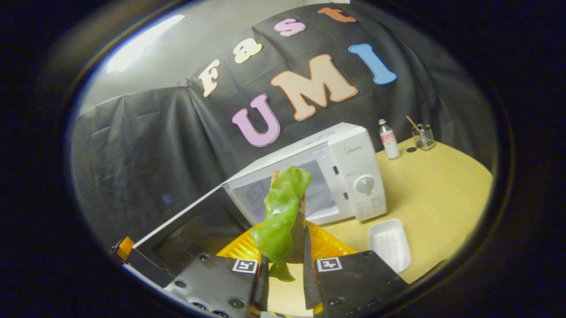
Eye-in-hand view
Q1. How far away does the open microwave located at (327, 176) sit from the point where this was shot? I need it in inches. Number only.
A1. 11.9

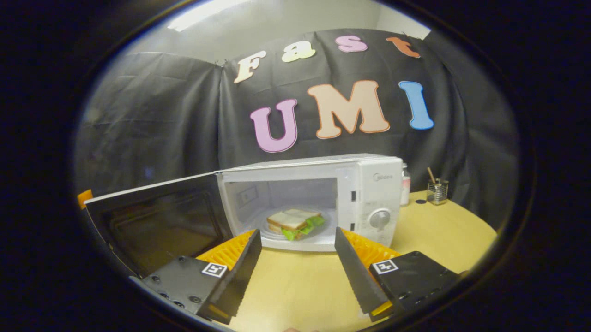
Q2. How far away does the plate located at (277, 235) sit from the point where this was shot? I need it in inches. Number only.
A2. 13.6

